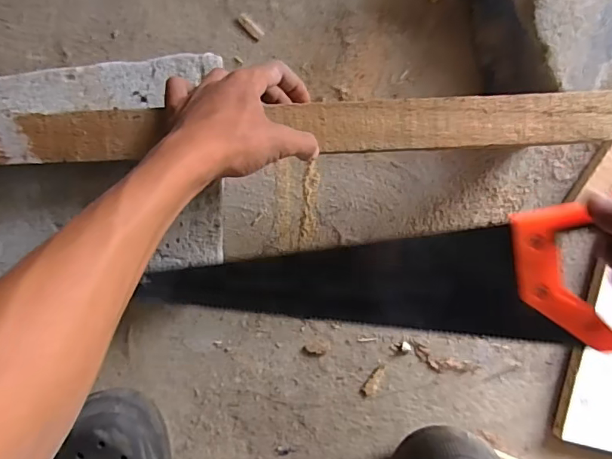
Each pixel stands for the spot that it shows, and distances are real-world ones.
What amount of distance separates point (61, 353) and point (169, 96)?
0.234 meters

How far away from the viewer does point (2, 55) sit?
48.1 cm

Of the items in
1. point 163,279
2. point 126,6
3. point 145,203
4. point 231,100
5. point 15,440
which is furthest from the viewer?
point 163,279

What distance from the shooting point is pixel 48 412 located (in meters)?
0.197

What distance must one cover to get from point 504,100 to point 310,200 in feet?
0.679

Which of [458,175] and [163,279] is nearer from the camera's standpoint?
[458,175]

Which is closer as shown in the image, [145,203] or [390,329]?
[145,203]

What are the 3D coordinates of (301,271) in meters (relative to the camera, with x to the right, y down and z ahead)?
(-0.010, 0.070, 0.796)

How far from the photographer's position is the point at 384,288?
794 mm

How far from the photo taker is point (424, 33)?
0.522 meters

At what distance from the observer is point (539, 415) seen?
54.6cm

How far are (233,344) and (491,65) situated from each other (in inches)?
15.81

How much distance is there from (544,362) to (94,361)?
0.489m

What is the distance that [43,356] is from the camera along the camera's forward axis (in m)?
0.195

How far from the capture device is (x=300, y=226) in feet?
1.680

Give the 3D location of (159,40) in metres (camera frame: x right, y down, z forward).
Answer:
(-0.155, -0.200, 0.497)

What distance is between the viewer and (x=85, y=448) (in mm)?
433

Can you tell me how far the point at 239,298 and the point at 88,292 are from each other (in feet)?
1.841

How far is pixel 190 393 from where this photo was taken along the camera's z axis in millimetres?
502

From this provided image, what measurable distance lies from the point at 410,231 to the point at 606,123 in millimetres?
200

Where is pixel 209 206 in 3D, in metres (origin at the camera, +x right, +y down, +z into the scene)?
(-0.088, -0.021, 0.431)

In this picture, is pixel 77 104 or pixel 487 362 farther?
pixel 487 362

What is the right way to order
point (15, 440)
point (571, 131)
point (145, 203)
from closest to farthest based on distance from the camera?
point (15, 440), point (145, 203), point (571, 131)
